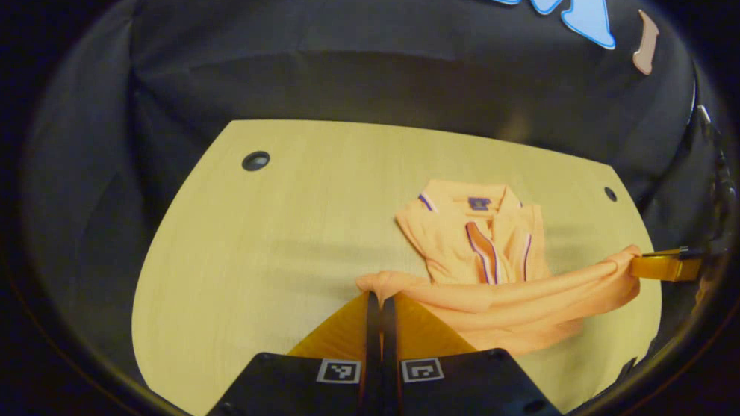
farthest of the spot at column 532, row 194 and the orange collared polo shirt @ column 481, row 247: spot at column 532, row 194
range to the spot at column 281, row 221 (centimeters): 37.2
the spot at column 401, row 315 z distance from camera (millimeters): 118
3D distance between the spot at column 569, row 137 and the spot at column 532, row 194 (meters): 0.274
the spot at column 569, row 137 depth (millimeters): 453
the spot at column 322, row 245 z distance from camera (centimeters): 34.9
